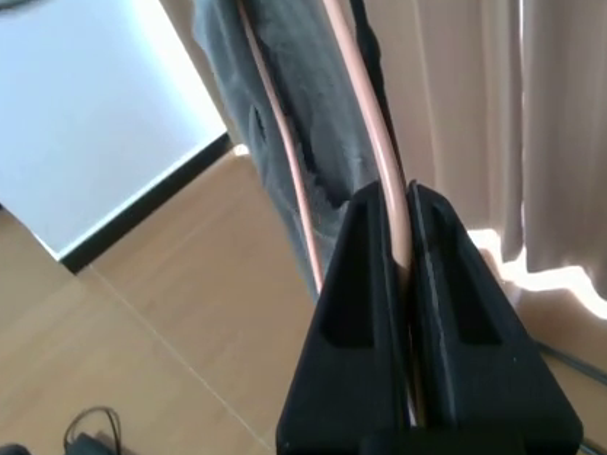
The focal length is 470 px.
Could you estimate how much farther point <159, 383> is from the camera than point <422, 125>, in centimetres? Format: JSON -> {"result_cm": 55.7}
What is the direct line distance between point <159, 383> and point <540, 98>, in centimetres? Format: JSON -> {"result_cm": 145.4}
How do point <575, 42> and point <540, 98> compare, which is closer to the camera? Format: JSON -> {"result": "point <575, 42>"}
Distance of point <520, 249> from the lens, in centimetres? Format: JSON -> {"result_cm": 115.4}
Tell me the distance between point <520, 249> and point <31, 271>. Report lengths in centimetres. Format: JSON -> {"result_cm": 214.8}
